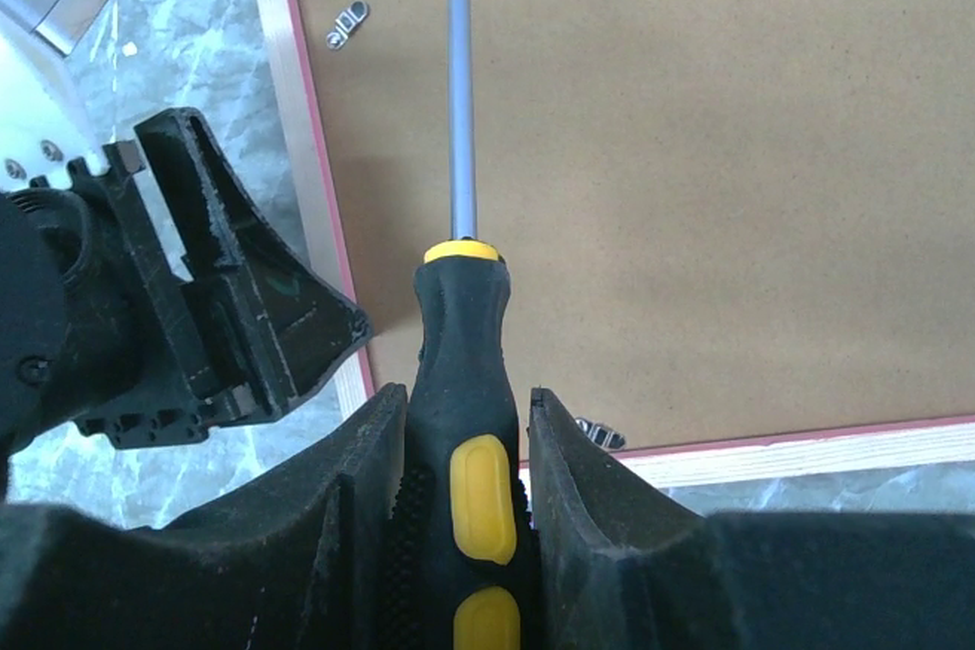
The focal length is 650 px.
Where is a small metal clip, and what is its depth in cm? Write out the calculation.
Location: (352, 15)
Endpoints: (327, 45), (364, 3)
Span in the image = sqrt((364 - 327)**2 + (45 - 3)**2) = 56 px
Physical span ~ 2.4 cm
Distance from the camera = focal length * physical span / span in the image = 650 * 2.4 / 56 = 27.9 cm
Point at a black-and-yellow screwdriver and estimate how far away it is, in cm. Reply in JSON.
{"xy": [461, 568], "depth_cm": 9.8}
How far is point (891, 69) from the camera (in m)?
0.231
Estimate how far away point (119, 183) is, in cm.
17.9
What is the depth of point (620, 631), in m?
0.052
